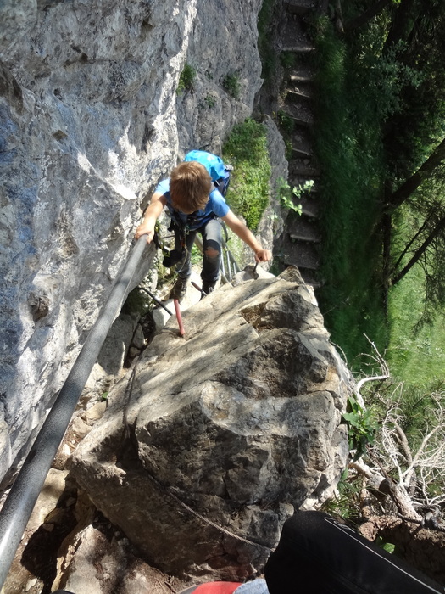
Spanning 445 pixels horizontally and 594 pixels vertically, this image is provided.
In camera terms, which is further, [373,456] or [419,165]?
[419,165]

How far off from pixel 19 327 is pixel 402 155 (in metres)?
12.2

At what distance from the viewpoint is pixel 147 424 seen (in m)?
2.80

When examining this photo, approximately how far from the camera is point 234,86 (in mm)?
7797

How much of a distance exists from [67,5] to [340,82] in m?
9.93

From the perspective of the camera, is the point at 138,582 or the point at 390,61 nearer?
the point at 138,582

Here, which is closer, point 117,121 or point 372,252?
point 117,121

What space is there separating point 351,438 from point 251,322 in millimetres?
1423

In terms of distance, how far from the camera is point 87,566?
2674 millimetres

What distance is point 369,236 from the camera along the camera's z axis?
40.5ft

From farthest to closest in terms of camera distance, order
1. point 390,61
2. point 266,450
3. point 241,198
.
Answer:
1. point 390,61
2. point 241,198
3. point 266,450

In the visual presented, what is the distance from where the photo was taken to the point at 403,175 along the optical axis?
12.6 m

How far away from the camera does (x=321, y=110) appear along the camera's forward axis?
1116 centimetres

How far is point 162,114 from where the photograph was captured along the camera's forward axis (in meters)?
4.26

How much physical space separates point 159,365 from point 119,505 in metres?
1.05

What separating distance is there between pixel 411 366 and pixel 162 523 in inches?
468

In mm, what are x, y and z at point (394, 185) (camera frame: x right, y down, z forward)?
(4441, -2877, 12680)

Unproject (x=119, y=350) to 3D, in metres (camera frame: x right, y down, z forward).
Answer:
(-0.94, 0.49, 4.52)

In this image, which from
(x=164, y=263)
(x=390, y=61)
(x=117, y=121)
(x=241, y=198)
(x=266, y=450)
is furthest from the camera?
(x=390, y=61)

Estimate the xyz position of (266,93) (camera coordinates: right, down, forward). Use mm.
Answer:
(939, -4326, 10469)

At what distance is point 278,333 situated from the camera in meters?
3.13

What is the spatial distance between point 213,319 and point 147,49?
2.05 meters

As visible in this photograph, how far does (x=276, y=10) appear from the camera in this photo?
10.7 metres
